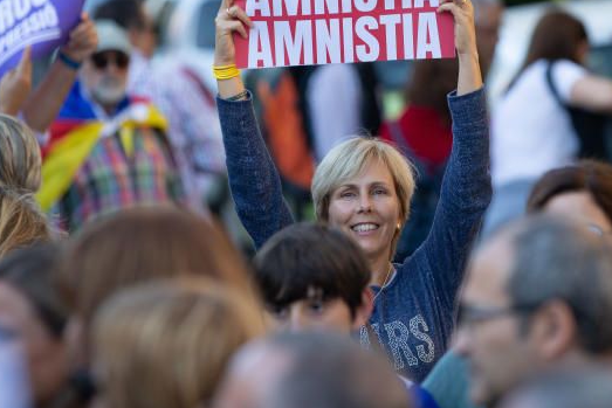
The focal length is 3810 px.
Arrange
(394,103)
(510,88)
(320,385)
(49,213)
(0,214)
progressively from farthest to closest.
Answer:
(394,103), (510,88), (49,213), (0,214), (320,385)

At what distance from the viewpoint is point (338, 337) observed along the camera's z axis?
6.30 metres

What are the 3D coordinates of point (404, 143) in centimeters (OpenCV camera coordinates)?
(49, -31, 1913)

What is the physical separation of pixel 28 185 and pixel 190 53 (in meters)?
13.5

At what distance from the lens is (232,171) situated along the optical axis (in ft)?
37.1

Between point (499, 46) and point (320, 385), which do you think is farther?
point (499, 46)

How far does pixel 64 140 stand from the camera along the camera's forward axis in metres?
16.6

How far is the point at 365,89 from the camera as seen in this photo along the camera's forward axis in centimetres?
2068

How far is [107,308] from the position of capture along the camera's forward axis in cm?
649

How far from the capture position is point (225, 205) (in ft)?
87.7

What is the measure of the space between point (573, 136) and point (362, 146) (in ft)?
22.3

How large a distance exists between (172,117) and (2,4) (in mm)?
3911

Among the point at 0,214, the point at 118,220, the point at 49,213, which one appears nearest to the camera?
the point at 118,220

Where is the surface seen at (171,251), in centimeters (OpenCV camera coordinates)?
(-25, 9, 713)

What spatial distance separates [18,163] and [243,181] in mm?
1583

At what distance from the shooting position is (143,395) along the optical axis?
6287 mm

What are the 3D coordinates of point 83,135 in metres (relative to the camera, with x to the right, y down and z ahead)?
(-0.97, -0.30, 16.61)

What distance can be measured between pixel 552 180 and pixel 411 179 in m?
0.76

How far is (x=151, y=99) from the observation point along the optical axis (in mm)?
18294

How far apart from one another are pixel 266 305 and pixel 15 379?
5.57ft

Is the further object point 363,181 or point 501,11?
point 501,11

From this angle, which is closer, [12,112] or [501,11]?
[12,112]

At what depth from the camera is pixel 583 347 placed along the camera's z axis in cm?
717
